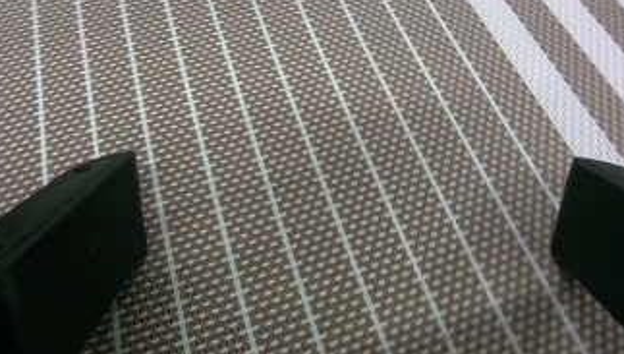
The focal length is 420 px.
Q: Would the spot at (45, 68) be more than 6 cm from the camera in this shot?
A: Yes
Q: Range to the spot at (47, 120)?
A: 11.0 cm
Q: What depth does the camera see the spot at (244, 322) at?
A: 9.1 cm
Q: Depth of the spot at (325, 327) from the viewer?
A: 9.1 cm
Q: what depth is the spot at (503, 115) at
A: 11.2 cm
